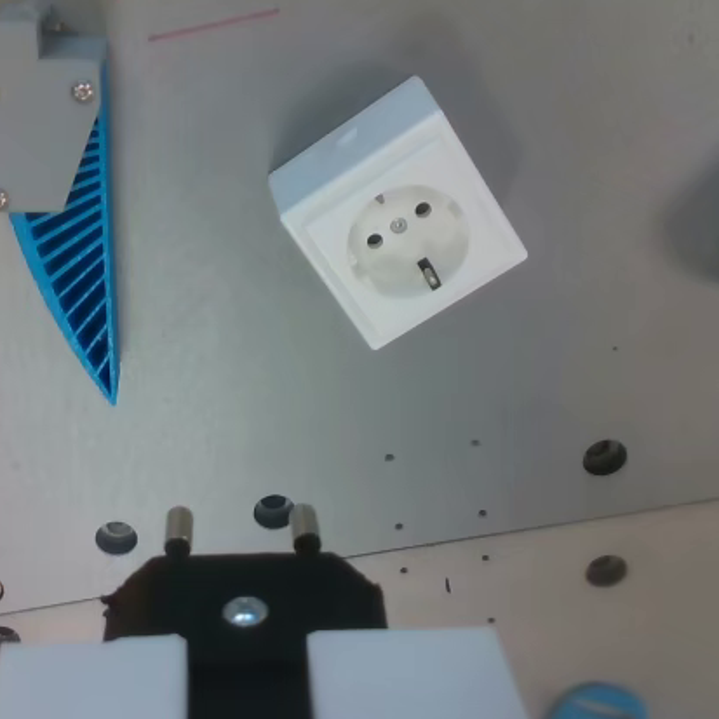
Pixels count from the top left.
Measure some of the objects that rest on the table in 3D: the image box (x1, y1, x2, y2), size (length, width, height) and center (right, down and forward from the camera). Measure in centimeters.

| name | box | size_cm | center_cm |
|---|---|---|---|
| white power socket | [270, 77, 527, 350] | [6.2, 6.0, 5.0] | [1.0, -5.2, 37.1] |

